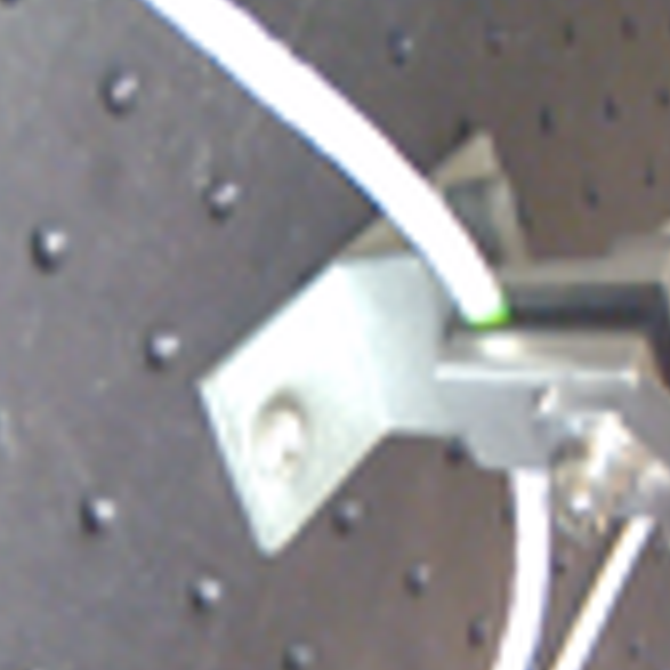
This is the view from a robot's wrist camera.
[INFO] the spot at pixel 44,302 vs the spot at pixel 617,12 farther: the spot at pixel 617,12
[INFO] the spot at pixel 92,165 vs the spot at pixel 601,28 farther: the spot at pixel 601,28
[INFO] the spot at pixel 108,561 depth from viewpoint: 14 centimetres
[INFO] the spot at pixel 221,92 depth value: 16 centimetres
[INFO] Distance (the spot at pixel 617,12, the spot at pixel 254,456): 17 centimetres
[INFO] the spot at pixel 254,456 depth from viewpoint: 16 centimetres
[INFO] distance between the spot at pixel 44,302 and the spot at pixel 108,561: 4 centimetres
